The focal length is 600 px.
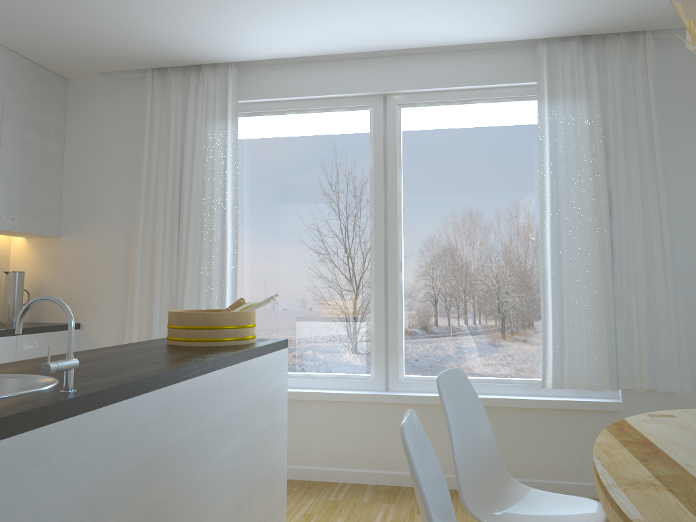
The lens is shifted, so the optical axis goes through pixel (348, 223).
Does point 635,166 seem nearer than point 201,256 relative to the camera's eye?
Yes

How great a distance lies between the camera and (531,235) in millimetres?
3739

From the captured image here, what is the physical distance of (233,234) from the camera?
13.1 ft

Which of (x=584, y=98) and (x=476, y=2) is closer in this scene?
(x=476, y=2)

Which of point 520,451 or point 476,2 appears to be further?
point 520,451

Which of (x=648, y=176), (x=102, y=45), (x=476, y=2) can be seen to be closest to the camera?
(x=476, y=2)

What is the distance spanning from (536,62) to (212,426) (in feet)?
9.63

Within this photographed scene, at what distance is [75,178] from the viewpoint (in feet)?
14.1

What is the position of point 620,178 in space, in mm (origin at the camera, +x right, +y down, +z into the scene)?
(1599, -261, 3524)

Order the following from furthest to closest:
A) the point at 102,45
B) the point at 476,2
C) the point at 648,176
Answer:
the point at 102,45
the point at 648,176
the point at 476,2

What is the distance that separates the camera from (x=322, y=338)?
392 cm

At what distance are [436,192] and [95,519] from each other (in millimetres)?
2911

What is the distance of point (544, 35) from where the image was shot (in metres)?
3.63

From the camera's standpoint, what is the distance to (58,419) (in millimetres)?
1226

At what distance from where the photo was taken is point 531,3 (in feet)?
10.6

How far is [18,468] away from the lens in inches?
44.0

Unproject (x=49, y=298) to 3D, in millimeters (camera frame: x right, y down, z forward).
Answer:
(-685, 172, 1382)

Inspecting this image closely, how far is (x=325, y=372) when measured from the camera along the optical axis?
3.89m

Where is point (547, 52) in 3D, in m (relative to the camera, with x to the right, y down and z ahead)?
(1.22, -1.04, 3.69)

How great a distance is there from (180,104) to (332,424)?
2357 mm

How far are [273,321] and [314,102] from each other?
1.50m

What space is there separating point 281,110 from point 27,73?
66.3 inches

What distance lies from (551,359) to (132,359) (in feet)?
7.95
